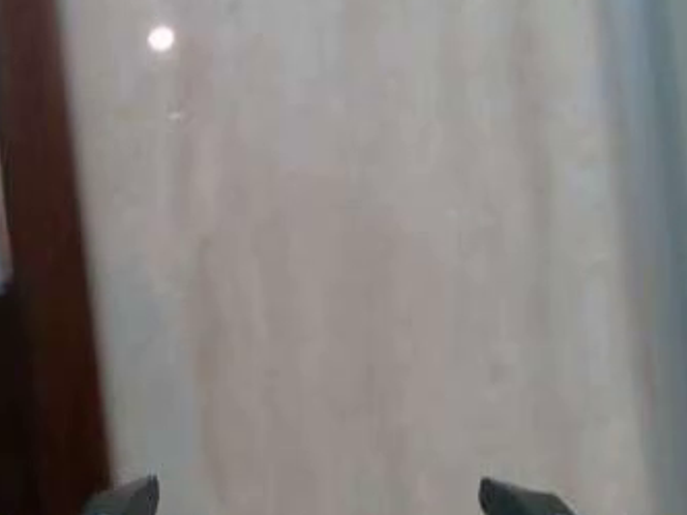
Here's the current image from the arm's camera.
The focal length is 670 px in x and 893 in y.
> Tell me if pixel (431, 112) is nearer to the camera than 46 cm.
No
> Under 200 cm from the camera, pixel (456, 271)?
Yes
> Looking at this photo, what's the depth of pixel (183, 410)?
58.4 cm
> Depth check: which is nearer the camera, pixel (50, 224) or pixel (539, 321)?
Pixel (50, 224)
> Distance of pixel (681, 414) from the lens?
63.3 cm
